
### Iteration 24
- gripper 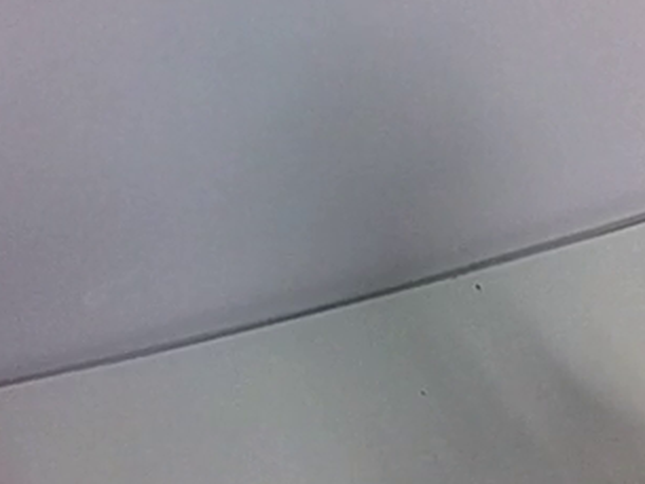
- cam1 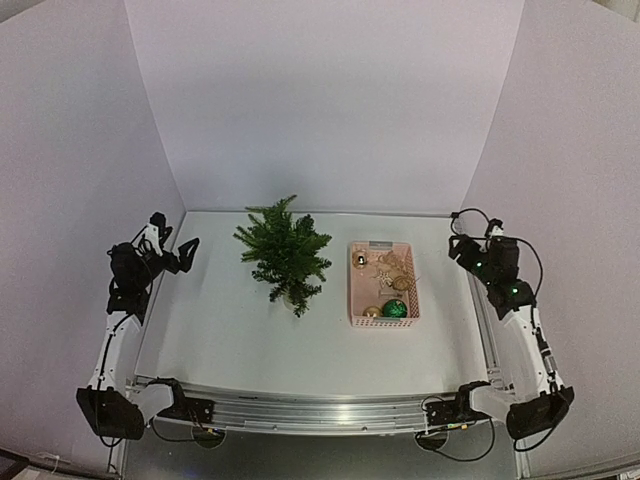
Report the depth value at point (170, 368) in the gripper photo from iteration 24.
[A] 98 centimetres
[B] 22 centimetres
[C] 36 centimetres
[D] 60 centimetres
D
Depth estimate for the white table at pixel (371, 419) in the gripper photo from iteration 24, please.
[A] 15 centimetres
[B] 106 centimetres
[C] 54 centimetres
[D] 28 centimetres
C

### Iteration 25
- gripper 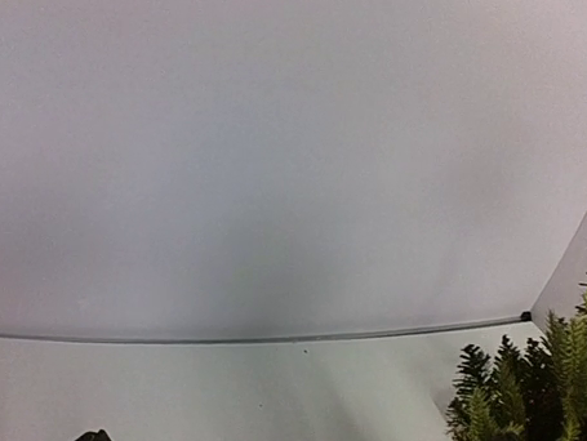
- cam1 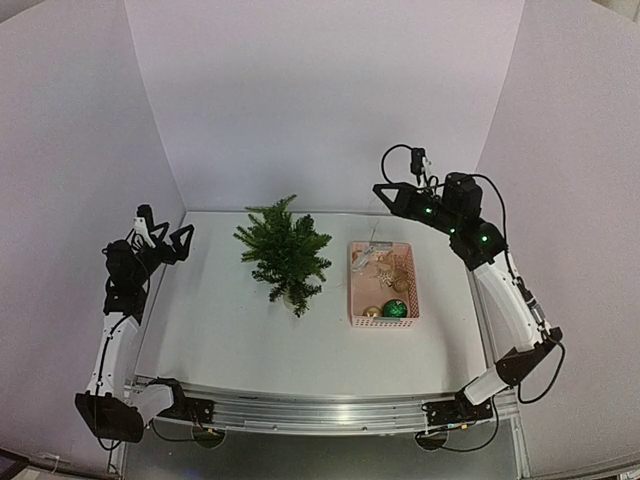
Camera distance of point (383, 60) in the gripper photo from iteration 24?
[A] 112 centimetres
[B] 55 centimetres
B
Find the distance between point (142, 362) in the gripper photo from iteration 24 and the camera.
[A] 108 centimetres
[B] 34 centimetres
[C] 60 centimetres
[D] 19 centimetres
C
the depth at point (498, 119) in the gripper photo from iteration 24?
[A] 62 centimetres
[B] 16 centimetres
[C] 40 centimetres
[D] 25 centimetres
A
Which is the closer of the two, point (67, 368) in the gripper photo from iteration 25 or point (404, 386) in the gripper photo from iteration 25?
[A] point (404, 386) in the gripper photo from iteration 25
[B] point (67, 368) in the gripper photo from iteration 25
B
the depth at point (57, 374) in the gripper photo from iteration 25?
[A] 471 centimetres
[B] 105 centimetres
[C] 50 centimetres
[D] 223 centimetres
C
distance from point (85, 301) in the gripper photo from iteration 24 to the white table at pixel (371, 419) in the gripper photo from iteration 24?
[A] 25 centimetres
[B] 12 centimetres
A
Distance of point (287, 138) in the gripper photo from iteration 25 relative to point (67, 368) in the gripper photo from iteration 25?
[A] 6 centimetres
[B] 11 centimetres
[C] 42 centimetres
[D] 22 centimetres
C
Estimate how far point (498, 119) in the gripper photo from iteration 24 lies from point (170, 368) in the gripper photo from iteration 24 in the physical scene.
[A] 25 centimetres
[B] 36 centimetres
B
